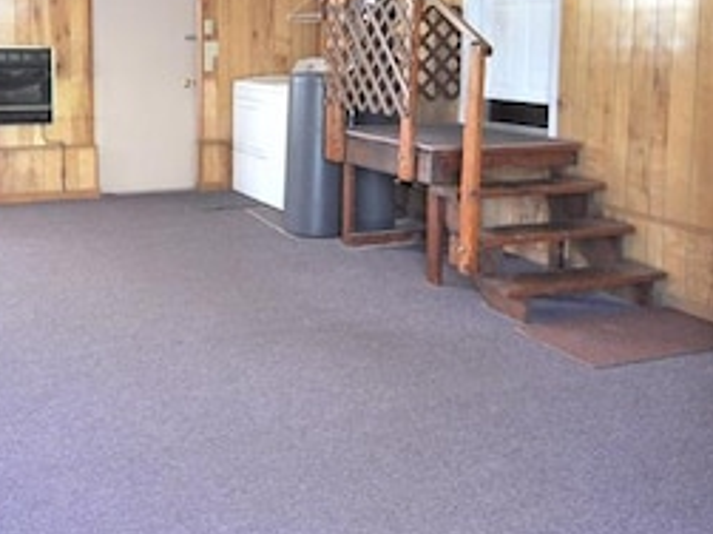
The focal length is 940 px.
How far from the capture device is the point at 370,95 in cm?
530

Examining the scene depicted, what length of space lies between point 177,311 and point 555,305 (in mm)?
1747

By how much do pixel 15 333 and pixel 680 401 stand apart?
256cm

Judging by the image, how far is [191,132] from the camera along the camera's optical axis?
7.23 m

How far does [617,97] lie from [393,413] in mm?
2267

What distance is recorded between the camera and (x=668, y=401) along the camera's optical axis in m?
3.43

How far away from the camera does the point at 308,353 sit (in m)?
3.77

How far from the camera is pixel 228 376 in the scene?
3.49 m

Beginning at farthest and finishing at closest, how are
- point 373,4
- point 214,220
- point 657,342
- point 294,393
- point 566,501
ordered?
point 214,220, point 373,4, point 657,342, point 294,393, point 566,501

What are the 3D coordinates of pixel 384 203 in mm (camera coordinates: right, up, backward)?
(162, 404, -5790)

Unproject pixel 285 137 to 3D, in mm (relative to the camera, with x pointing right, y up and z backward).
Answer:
(-472, 853, -6083)

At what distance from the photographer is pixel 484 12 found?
558cm

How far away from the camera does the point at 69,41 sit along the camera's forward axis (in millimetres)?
6592

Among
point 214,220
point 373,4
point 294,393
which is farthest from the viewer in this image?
point 214,220

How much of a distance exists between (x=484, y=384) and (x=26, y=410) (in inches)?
62.8

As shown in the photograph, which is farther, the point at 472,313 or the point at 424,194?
the point at 424,194

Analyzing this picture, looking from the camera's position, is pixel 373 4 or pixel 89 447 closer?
pixel 89 447

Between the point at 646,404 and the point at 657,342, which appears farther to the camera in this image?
the point at 657,342

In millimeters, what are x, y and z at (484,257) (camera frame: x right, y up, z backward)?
(669, 70, -5142)

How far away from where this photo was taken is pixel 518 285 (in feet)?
14.1

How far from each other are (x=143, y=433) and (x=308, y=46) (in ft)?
16.6

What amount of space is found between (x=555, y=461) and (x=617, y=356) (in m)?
1.04

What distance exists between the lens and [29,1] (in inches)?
252
